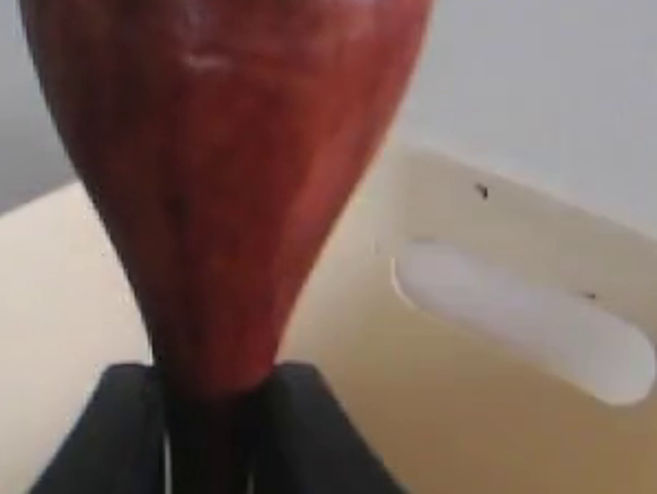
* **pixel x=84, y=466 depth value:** 0.092 m.
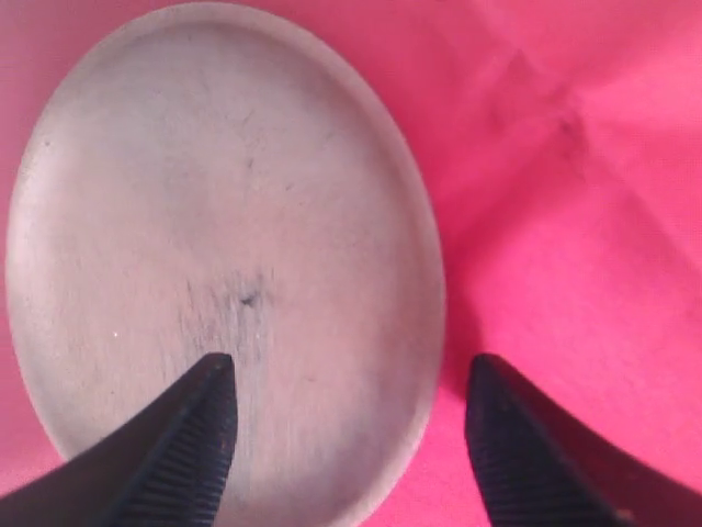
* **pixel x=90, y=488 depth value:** 0.068 m.
